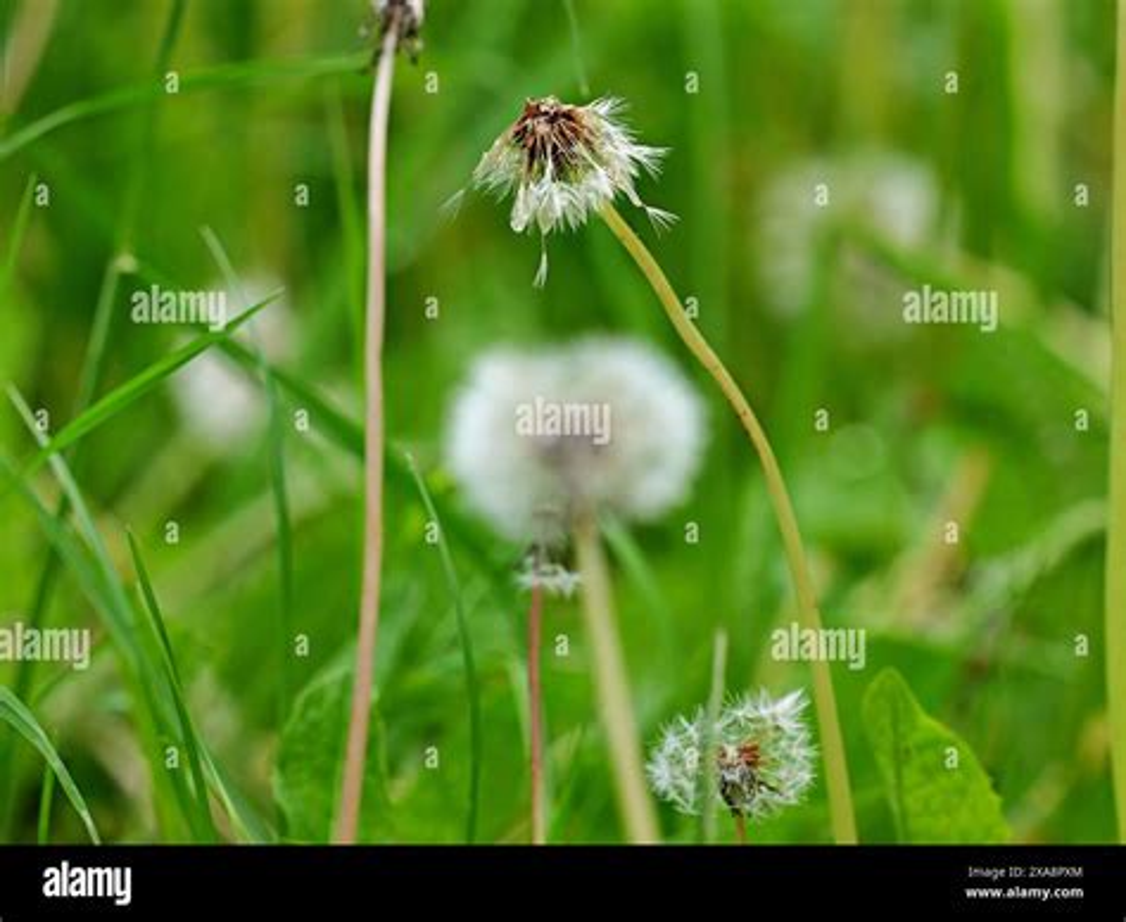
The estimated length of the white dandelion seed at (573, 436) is 5.0 cm.
